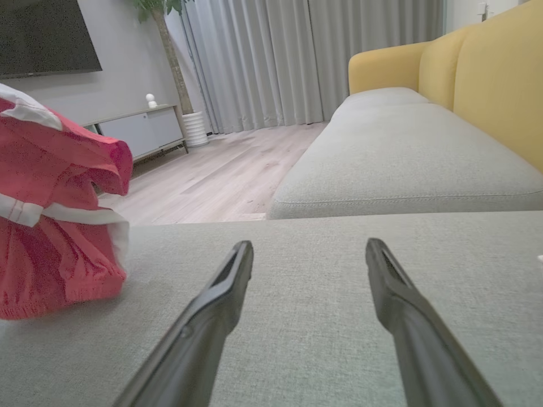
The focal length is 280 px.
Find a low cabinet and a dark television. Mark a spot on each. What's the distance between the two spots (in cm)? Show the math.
Low cabinet: pixel (141, 130), depth ≈ 235.2 cm
Dark television: pixel (17, 34), depth ≈ 168.9 cm
Offset across the image ≈ 65.4 cm
Depth offset = 235.2 - 168.9 = 66.3 cm
Straight-line distance = sqrt(offset across the image^2 + depth offset^2) = sqrt(65.4^2 + 66.3^2) = 93.1 cm
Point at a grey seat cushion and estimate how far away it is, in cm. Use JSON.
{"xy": [406, 164], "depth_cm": 57.5}
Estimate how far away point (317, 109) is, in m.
3.487
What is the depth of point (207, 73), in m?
3.544
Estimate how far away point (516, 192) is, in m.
0.472
